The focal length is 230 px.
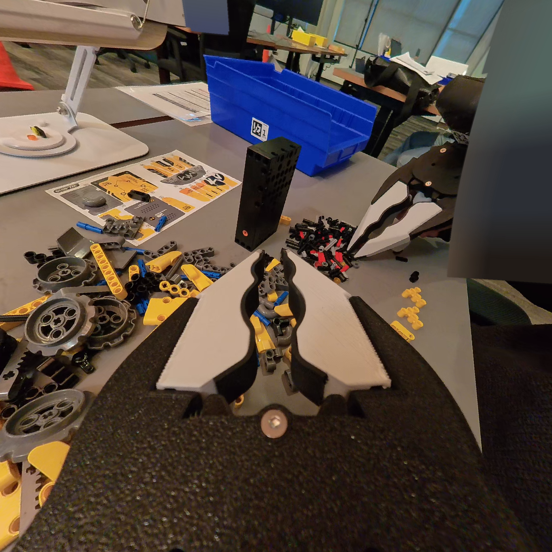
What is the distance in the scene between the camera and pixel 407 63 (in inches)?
51.47

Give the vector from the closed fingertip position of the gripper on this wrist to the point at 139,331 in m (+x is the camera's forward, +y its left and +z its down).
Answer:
(0.025, 0.105, 0.057)

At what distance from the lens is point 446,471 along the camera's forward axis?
1.88 inches

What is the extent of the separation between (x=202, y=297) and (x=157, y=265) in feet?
0.417

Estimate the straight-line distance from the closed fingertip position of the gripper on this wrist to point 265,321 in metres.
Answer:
0.073

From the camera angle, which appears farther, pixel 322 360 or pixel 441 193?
pixel 441 193

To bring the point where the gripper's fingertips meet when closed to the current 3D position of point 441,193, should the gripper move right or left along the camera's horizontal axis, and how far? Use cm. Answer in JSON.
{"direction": "right", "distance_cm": 17.7}

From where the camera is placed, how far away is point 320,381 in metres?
0.068

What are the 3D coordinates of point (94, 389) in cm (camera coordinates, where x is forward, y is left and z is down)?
(14.7, 11.6, 7.2)

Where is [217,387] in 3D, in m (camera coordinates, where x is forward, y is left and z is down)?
(0.065, 0.016, 0.031)

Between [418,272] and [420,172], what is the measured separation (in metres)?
0.119

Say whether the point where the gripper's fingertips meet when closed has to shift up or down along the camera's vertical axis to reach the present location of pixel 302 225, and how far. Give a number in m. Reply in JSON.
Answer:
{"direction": "up", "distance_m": 0.052}

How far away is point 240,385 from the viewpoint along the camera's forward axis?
7.2cm

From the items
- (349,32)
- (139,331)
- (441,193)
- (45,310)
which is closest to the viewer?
(45,310)

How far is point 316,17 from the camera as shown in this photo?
163.52 inches

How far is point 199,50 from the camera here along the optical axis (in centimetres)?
167.1

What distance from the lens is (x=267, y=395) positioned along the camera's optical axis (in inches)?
6.63

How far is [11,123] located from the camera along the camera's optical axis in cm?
31.2

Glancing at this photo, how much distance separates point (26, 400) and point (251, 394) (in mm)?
129

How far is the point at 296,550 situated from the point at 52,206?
1.081 ft

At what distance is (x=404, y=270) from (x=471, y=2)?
7278mm

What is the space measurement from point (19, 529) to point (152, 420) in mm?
126

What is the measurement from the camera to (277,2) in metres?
4.009

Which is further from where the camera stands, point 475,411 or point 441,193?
point 441,193

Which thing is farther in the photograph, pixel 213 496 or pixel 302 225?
pixel 302 225

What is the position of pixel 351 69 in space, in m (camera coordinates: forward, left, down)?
(1.524, -0.499, -1.362)

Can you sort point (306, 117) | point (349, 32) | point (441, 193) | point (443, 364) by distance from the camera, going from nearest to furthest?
point (443, 364)
point (441, 193)
point (306, 117)
point (349, 32)
